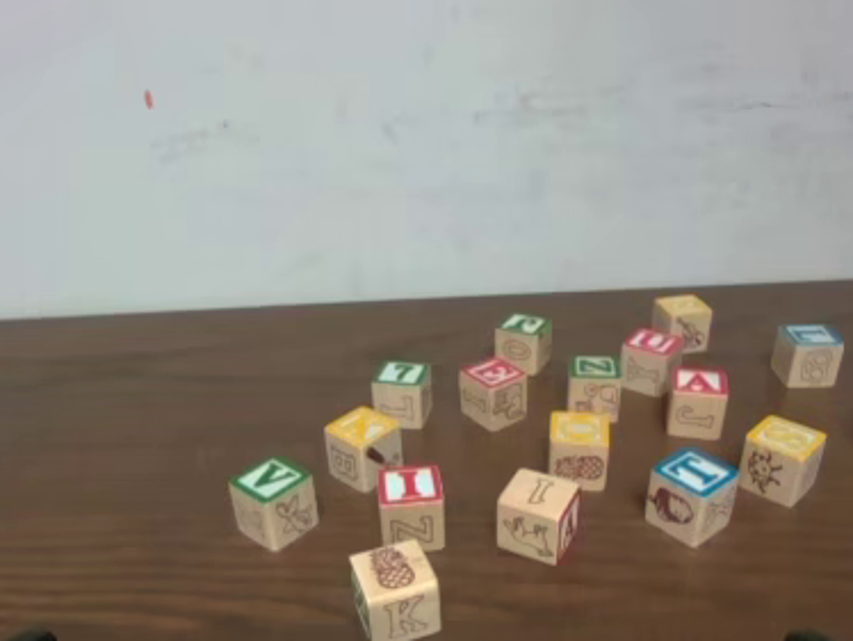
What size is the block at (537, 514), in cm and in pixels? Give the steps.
Actual size: about 4.0 cm
Edges: (527, 558), (548, 474)
Apparent size = sqrt((548 - 527)^2 + (558 - 474)^2) = 87 px
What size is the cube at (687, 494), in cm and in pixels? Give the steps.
Actual size: about 4.1 cm
Edges: (651, 476), (729, 515)
Apparent size = sqrt((729 - 651)^2 + (515 - 476)^2) = 87 px
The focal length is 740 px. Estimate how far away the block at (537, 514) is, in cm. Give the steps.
Distance from the camera = focal length * actual size / apparent size = 740 * 4.0 / 87 = 34.0 cm
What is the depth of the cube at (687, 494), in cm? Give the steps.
Distance from the camera = focal length * actual size / apparent size = 740 * 4.1 / 87 = 34.9 cm
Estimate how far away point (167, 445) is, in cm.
44.9
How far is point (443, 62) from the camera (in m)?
0.532
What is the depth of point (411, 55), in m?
0.530
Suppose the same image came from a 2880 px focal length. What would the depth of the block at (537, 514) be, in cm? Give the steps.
Distance from the camera = focal length * actual size / apparent size = 2880 * 4.0 / 87 = 132.4 cm
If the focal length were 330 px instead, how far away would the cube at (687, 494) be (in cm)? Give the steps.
Distance from the camera = focal length * actual size / apparent size = 330 * 4.1 / 87 = 15.6 cm
